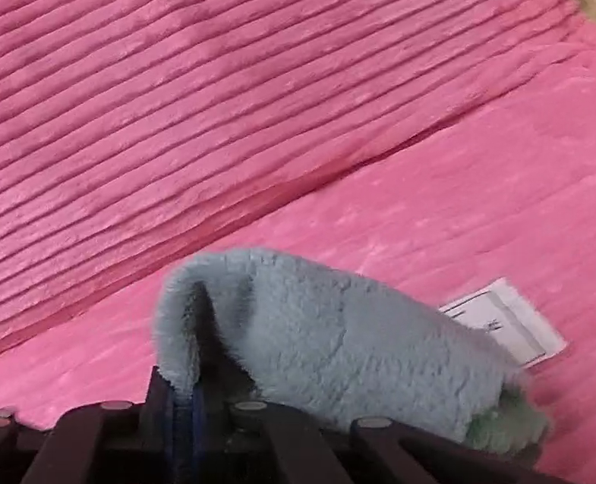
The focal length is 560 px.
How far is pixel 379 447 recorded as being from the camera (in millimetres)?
83

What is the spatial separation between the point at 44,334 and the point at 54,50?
0.25 m

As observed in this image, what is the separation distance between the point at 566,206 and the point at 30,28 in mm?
427

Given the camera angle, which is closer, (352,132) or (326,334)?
(326,334)

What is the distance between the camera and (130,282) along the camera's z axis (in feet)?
1.56

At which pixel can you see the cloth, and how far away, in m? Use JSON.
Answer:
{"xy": [327, 349], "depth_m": 0.122}

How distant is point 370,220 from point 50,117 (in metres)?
0.27

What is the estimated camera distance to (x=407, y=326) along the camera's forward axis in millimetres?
128

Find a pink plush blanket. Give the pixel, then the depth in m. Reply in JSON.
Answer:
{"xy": [585, 243], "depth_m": 0.268}

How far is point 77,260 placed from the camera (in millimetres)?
457

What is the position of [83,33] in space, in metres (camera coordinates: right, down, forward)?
(-0.175, -0.178, 0.428)

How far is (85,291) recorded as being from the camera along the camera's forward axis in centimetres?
46.8

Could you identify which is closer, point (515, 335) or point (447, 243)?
point (515, 335)

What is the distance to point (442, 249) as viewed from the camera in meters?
0.33

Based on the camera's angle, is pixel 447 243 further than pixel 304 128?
No

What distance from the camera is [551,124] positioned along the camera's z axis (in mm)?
391

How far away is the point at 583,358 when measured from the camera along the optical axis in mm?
209

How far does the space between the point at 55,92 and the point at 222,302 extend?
1.257ft

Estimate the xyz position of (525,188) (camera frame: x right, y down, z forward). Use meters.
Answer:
(0.146, -0.033, 0.340)
